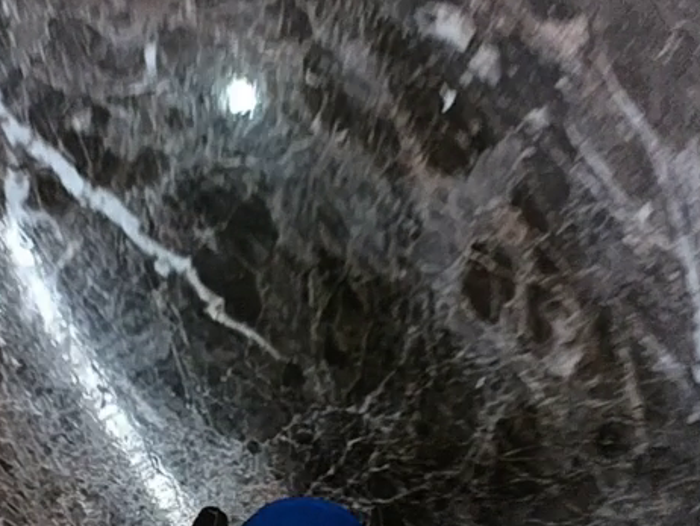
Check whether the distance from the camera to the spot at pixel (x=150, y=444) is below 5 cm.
No
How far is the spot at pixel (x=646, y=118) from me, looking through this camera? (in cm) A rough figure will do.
13 cm
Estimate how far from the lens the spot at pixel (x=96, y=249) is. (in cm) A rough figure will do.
12 cm
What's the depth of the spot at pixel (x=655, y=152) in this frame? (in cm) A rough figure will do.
13 cm
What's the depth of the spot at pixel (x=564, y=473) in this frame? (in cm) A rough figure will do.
12 cm
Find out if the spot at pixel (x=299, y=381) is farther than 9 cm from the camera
Yes
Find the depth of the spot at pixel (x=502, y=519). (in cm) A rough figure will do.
12 cm
